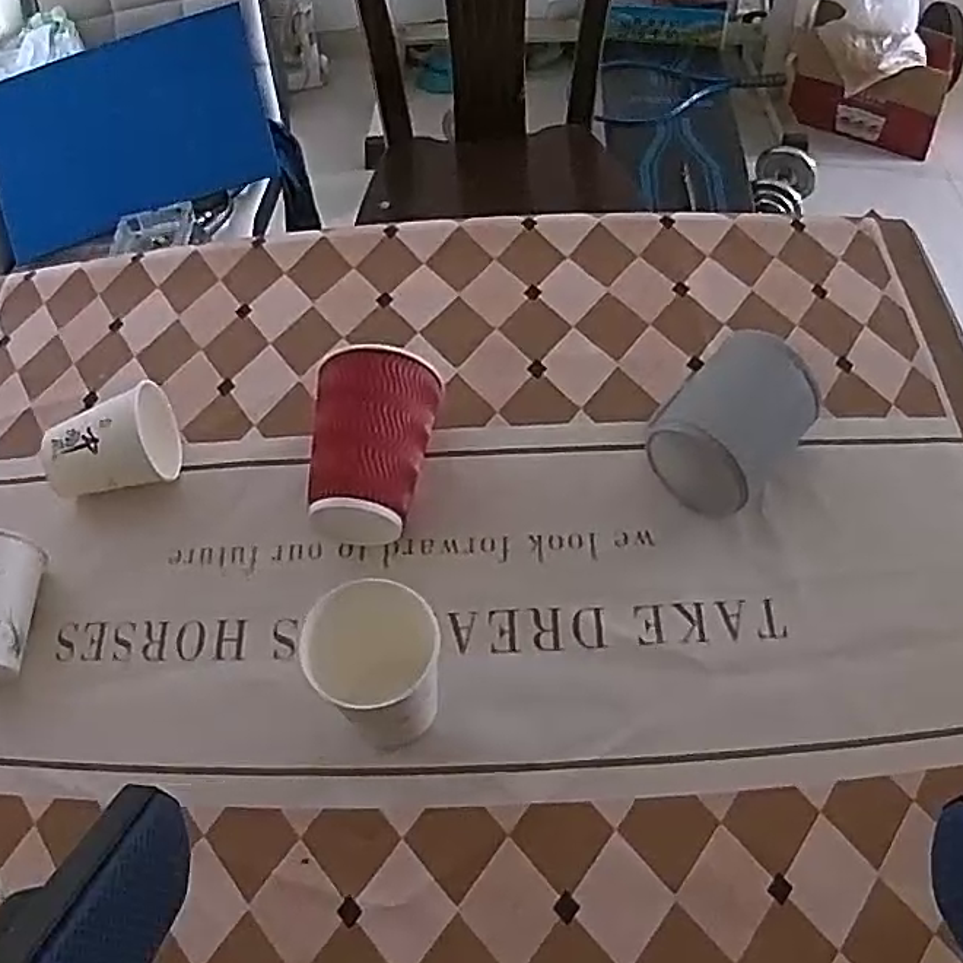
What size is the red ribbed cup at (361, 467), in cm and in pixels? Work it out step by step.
Real size ~ 12.6 cm
Endpoints: (345, 540), (388, 347)
Size in the image = sqrt((388 - 345)**2 + (540 - 347)**2) = 198 px
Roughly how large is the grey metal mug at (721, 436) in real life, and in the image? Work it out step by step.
Real size ~ 12.5 cm
Endpoints: (673, 493), (794, 351)
Size in the image = sqrt((794 - 673)**2 + (493 - 351)**2) = 187 px
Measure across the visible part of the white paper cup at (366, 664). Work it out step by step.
Real size ~ 7.2 cm
Endpoints: (301, 664), (436, 664)
Size in the image = 436 - 301 = 135 px
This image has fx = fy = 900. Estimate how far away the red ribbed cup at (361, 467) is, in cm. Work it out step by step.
Distance from the camera = focal length * real size / size in the image = 900 * 12.6 / 198 = 57.3 cm
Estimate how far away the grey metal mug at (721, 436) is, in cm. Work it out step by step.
Distance from the camera = focal length * real size / size in the image = 900 * 12.5 / 187 = 60.2 cm
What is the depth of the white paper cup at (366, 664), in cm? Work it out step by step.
Distance from the camera = focal length * real size / size in the image = 900 * 7.2 / 135 = 48.0 cm
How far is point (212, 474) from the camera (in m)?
0.62
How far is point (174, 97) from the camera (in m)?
1.13
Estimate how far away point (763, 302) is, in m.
0.71
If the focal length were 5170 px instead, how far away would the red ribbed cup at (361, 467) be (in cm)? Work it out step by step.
Distance from the camera = focal length * real size / size in the image = 5170 * 12.6 / 198 = 329.0 cm
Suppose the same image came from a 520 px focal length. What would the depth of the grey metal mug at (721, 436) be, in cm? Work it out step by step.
Distance from the camera = focal length * real size / size in the image = 520 * 12.5 / 187 = 34.8 cm
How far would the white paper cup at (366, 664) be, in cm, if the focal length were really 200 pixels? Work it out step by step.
Distance from the camera = focal length * real size / size in the image = 200 * 7.2 / 135 = 10.7 cm
